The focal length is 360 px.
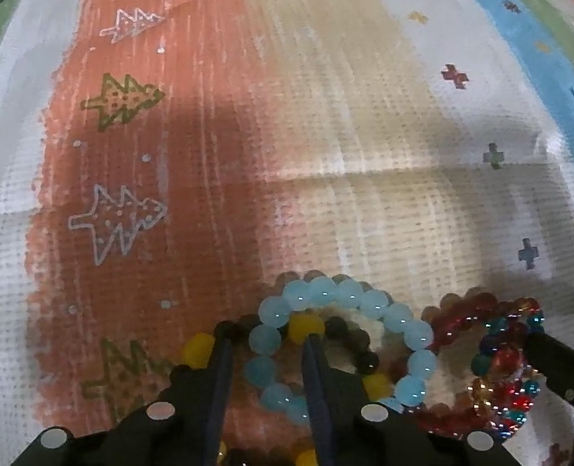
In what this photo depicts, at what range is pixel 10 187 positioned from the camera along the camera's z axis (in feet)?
0.43

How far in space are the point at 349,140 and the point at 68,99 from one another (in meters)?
0.15

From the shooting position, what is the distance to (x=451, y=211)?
0.514ft

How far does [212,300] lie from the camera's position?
13.1cm

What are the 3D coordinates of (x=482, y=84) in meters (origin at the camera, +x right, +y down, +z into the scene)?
(0.127, -0.098, 0.191)

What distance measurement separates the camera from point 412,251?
0.15 metres

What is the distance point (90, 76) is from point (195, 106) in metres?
0.07

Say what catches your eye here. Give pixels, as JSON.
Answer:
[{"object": "multicoloured bracelet", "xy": [499, 362]}, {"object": "pale blue bracelet", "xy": [347, 292]}, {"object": "red bracelet", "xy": [462, 321]}, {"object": "yellow-and-dark bracelet", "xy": [306, 325]}]

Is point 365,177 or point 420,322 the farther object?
point 365,177

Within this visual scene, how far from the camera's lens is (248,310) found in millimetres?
131

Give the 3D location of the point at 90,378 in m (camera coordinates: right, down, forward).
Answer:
(-0.074, 0.055, 0.111)

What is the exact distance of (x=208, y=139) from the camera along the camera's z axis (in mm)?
154

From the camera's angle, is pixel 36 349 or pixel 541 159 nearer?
pixel 36 349

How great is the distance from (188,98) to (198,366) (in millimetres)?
123

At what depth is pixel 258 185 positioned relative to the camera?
0.15 m

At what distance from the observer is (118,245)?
13.2 cm

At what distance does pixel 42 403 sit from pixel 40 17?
253 millimetres

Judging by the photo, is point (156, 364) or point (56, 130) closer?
point (156, 364)
